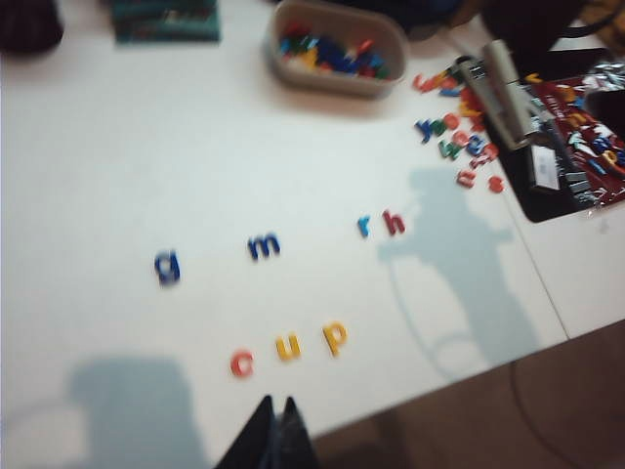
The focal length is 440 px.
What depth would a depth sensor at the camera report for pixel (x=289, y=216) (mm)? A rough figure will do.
527
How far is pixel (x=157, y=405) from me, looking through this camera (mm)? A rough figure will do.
419
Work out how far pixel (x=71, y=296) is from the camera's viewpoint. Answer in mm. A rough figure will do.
432
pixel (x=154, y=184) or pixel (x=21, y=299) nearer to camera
pixel (x=21, y=299)
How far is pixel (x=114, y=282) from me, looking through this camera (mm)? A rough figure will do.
447
